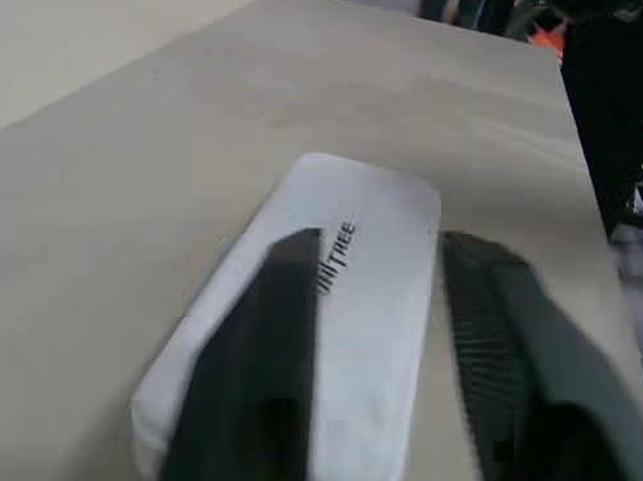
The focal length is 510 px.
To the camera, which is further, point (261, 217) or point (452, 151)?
point (452, 151)

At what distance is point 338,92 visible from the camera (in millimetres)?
441

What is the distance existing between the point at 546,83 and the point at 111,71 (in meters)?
0.449

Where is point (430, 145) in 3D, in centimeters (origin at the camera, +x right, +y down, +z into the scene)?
(8.4, -7.4, 39.0)

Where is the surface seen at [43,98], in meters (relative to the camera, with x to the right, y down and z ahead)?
(-0.192, -0.099, 0.355)

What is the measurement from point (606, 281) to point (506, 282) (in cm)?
25.1

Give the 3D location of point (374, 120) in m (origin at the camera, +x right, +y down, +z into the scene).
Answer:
(0.043, -0.097, 0.409)

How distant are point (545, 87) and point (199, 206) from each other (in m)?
0.436

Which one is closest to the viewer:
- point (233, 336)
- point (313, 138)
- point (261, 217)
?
point (233, 336)

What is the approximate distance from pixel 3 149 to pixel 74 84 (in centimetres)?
10.1

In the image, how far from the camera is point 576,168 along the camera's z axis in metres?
0.393

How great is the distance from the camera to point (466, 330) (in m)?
0.082

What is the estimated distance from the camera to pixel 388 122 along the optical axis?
41.0 cm

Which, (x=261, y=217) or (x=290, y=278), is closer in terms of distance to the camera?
(x=290, y=278)

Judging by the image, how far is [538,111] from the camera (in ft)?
1.565

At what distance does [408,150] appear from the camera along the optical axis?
377 millimetres

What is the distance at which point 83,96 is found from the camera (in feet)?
1.198

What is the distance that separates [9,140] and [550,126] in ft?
1.389

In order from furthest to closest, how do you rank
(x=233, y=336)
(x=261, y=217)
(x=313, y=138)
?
(x=313, y=138)
(x=261, y=217)
(x=233, y=336)

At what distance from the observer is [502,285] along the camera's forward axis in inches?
2.82

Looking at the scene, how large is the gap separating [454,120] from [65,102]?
301mm

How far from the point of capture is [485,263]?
0.256 feet

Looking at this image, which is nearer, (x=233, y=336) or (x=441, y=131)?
(x=233, y=336)
